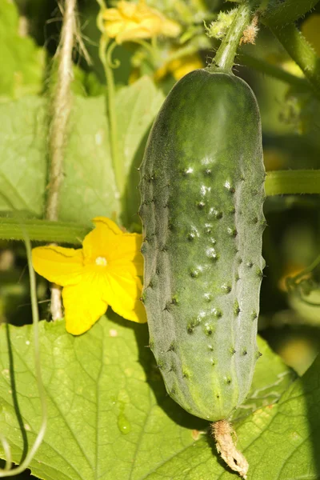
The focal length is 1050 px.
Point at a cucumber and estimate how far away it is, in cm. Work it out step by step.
Pixel: (204, 242)
Opposite edges: (204, 69), (204, 417)
Apparent size = 417 - 69 = 348 px
Physical size ≈ 12.0 cm
Depth = focal length · physical size / apparent size = 1050 · 12.0 / 348 = 36.2 cm
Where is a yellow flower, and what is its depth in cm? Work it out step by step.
Pixel: (96, 275)
Opposite edges: (35, 270), (141, 275)
Apparent size = √((141 - 35)² + (275 - 270)²) = 106 px
Physical size ≈ 4.1 cm
Depth = focal length · physical size / apparent size = 1050 · 4.1 / 106 = 40.6 cm
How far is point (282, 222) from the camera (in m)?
0.567
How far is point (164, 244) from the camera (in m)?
0.366
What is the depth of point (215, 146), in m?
0.359
